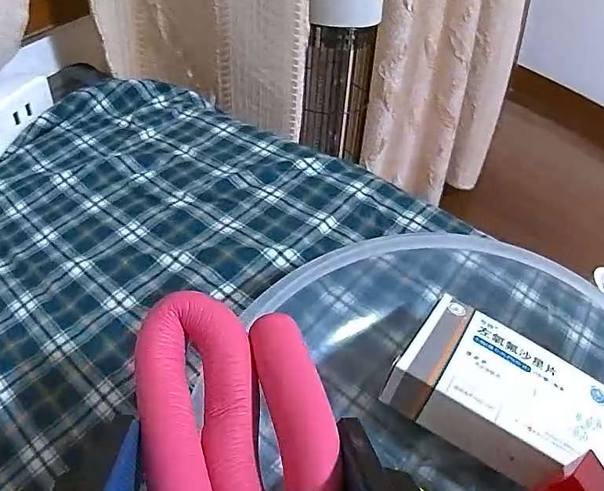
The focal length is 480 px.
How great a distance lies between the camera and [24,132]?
329mm

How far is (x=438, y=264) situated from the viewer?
0.238 meters

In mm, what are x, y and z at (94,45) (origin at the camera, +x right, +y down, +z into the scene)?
(-207, -216, 440)

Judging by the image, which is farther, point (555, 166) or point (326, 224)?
point (555, 166)

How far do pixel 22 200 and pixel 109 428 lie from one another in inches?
9.43

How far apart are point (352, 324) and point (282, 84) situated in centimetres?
33.2

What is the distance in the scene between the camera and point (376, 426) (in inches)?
7.44

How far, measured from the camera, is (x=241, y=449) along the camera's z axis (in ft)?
0.329

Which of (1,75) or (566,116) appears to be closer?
(1,75)

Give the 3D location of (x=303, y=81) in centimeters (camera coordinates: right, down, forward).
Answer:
(0.5, -17.6, 49.6)

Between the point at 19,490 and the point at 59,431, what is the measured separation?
0.032 m

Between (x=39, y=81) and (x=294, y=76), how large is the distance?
252mm

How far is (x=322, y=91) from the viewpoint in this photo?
57.0cm

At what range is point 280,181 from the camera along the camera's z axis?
303 millimetres

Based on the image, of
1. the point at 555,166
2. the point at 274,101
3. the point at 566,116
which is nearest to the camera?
the point at 274,101

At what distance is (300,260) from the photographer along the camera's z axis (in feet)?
0.822

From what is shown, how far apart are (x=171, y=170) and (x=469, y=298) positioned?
200 mm

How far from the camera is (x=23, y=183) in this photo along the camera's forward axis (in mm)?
290

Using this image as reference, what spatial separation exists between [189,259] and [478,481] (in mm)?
176

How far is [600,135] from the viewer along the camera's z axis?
2.119 metres

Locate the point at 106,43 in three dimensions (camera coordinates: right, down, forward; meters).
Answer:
(-0.181, -0.201, 0.411)

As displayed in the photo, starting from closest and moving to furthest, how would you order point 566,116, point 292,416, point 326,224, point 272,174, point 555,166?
point 292,416, point 326,224, point 272,174, point 555,166, point 566,116

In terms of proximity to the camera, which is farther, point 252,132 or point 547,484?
point 252,132
